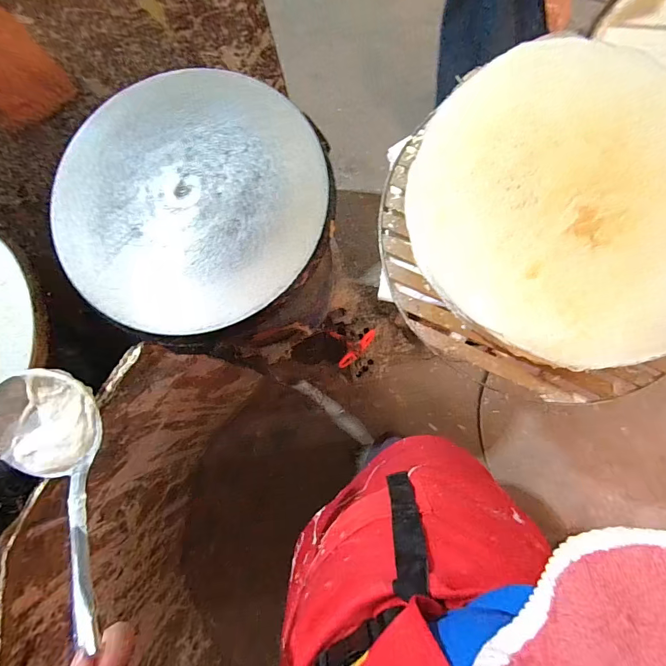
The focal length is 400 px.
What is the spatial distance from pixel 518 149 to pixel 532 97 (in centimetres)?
6.4

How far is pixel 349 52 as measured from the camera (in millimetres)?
1529

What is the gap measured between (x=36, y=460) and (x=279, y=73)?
0.910 meters

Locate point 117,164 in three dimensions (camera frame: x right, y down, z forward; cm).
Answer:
(-29.8, -23.3, 54.7)

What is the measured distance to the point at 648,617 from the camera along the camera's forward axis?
14.1cm

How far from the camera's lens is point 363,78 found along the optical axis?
1.540 m

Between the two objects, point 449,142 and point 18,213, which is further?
point 18,213

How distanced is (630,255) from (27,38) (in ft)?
2.898

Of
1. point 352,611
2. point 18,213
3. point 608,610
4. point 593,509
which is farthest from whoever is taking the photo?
point 593,509

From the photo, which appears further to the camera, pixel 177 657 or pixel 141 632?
pixel 177 657

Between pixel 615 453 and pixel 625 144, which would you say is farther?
pixel 615 453

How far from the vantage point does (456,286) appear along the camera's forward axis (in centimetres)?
44.8

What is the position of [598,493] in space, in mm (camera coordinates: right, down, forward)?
(870, 528, 1297)

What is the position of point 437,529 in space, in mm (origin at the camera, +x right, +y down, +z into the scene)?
(110, 208, 418)

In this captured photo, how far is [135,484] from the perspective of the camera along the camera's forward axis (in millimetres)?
929

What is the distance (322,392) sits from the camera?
4.518 ft

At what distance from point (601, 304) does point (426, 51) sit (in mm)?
1509

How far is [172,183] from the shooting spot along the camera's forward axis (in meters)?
0.540

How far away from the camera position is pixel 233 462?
137.7cm

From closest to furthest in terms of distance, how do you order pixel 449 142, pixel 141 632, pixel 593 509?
pixel 449 142, pixel 141 632, pixel 593 509

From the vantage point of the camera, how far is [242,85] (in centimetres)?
56.8

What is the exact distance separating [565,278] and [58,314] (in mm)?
717

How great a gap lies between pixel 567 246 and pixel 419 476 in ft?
1.170
